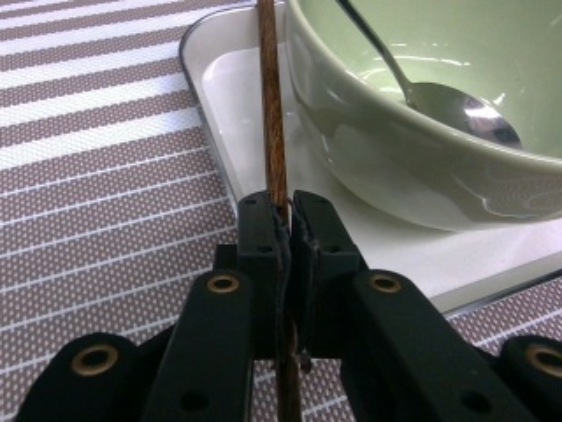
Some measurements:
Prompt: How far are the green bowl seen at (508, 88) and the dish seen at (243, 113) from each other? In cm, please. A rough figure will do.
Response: They're about 11cm apart.

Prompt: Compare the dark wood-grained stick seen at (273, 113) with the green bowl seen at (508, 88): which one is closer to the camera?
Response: The dark wood-grained stick, by the look of it.

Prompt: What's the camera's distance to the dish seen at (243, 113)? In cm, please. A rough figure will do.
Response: Around 16cm.

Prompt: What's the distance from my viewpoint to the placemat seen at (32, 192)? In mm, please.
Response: That's 133mm.

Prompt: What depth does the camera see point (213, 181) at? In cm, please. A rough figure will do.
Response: 15cm or so.

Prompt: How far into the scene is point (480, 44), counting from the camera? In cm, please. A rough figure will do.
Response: Around 16cm.

